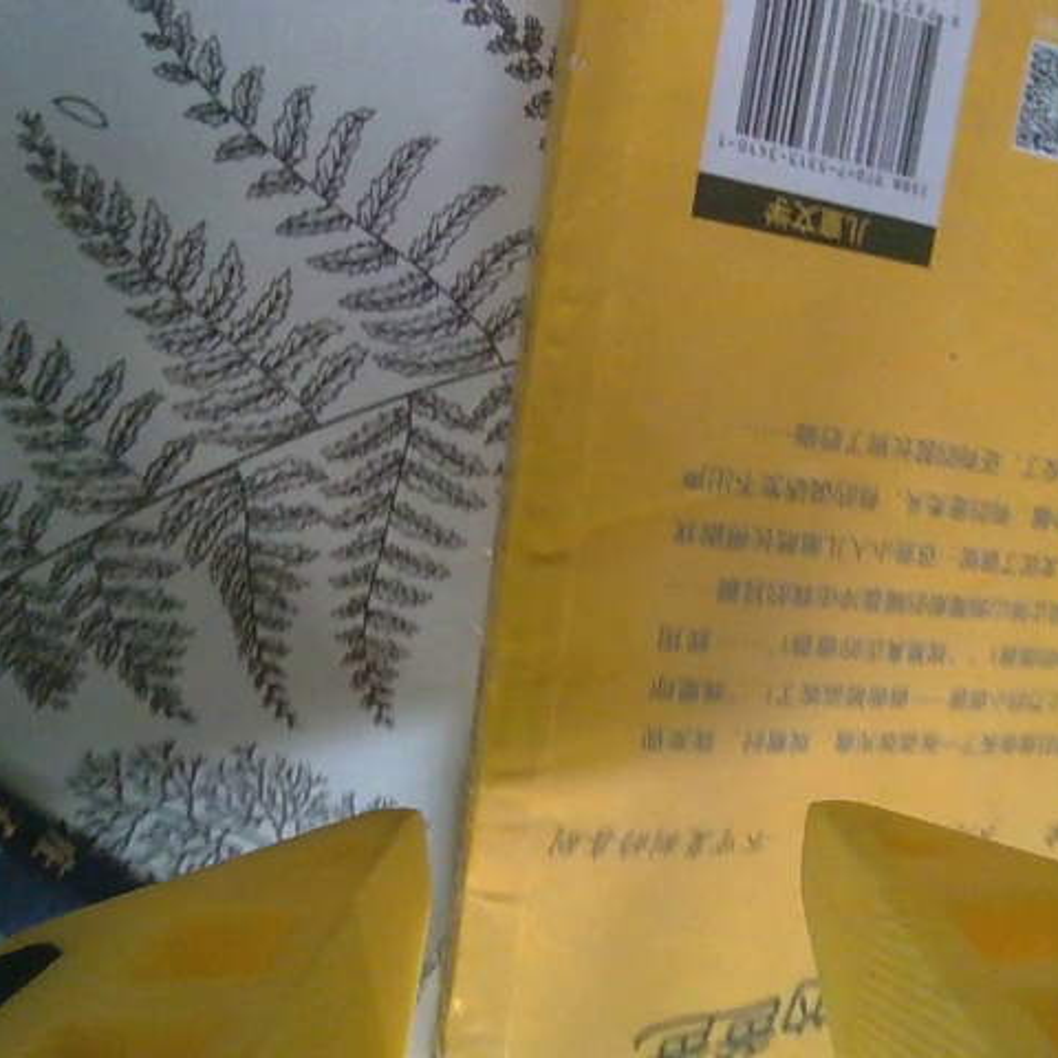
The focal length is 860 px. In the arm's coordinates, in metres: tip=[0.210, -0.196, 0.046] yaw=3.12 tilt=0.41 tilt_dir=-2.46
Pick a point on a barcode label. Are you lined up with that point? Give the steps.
Barcode label: pixel (836, 100)
Going straight down, the gripper lands at: (564, 760)
Gap right in the picture ≈ 0.037 m
Gap up in the picture ≈ 0.084 m
Picture right, in the arm's axes = (cos(yaw), sin(yaw)) = (cos(3.12), sin(3.12)) = (-1.000, 0.022)
Picture up, in the arm's axes = (-sin(yaw), cos(yaw)) = (-0.022, -1.000)
Move = gap right · picture right + gap up · picture up = 0.037 · (-1.000, 0.022) + 0.084 · (-0.022, -1.000) = (-0.039, -0.083) m
Target = tip + move = (0.210, -0.196) + (-0.039, -0.083) = (0.171, -0.279) m
Length of the move = √((-0.039)² + (-0.083)²) = 0.092 m
Lined up (within 0.02 m)? 0.092 ≥ 0.02, so no
